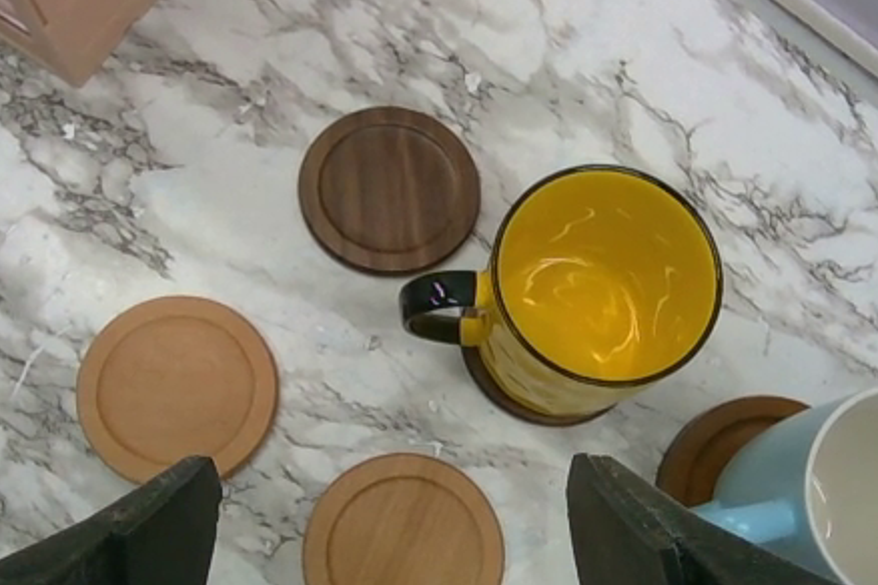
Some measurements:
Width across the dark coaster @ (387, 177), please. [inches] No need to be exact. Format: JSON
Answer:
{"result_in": 3}
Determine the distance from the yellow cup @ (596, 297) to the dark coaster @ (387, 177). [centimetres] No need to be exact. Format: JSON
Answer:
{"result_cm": 12}
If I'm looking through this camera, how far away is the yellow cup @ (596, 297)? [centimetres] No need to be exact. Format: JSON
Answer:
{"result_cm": 38}
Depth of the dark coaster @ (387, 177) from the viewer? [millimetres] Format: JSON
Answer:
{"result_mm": 391}
